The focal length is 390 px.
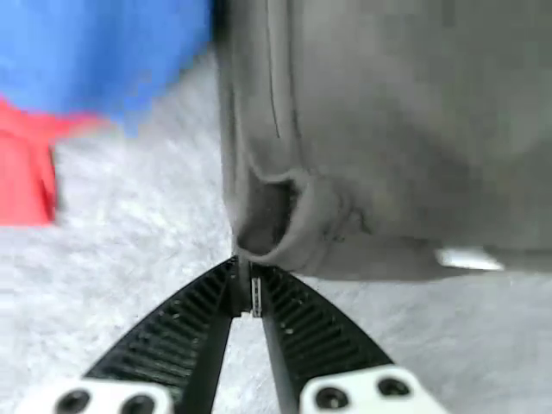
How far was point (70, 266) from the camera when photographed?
6.70 inches

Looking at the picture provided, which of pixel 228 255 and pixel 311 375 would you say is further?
pixel 228 255

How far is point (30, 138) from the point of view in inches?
5.47

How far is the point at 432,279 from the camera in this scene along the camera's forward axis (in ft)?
0.54

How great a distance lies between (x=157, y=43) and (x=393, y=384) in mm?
96

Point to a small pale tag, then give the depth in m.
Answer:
(470, 256), 0.161 m

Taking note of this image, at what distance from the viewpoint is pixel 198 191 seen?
0.509ft

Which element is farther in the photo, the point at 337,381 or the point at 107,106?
the point at 107,106

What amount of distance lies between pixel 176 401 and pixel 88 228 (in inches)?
4.30

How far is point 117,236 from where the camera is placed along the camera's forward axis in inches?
6.46

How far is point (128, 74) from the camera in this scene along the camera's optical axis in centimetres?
10.6

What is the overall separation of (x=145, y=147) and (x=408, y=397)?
0.12m

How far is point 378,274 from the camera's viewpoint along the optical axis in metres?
0.16

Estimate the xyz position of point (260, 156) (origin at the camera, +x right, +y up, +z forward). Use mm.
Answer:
(-2, 16, 135)

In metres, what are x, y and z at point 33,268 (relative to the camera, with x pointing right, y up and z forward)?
(-0.101, -0.029, 0.171)

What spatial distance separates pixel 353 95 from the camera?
0.13 meters

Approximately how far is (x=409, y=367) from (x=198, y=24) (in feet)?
0.57

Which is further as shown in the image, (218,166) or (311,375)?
(218,166)
